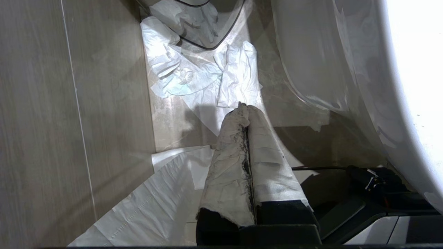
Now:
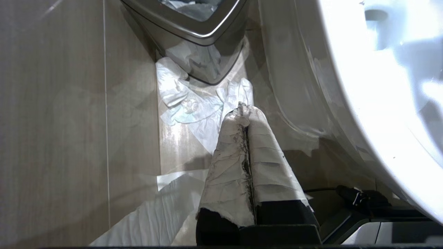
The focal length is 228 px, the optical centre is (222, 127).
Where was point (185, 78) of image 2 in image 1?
[177, 42]
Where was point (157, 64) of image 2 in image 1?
[142, 25]
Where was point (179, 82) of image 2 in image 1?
[169, 48]
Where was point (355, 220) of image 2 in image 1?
[371, 214]
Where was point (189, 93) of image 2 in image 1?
[182, 60]
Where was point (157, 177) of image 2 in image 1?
[152, 155]
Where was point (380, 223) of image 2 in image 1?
[398, 218]
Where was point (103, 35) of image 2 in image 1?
out of view
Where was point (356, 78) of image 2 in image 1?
[420, 68]
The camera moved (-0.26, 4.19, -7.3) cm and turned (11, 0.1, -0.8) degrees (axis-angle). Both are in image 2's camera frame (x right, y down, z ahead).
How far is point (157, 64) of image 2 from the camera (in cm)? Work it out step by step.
Same point in image 1: (142, 25)
Lens distortion: small
Without the rotation = (142, 25) rotated by (-11, -0.1, 0.8) degrees = (148, 73)
Shift in x = 148 - 157 = -9 px, too small to triangulate
Depth ≈ 64.6 cm
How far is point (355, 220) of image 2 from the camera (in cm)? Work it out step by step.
Same point in image 1: (371, 214)
Lens distortion: small
Without the rotation = (371, 214) rotated by (-11, -0.1, 0.8) degrees = (384, 271)
Shift in y = 271 - 220 = 51 px
Pixels from centre = 271 - 127 = 144 px
Depth = (focal length * move down - pixels from centre * move ahead) / shift = (228 * 4.19 - 144 * (-7.3)) / 51 = (955.32 - (-1051.2)) / 51 = 2006.52 / 51 = 39.3 cm
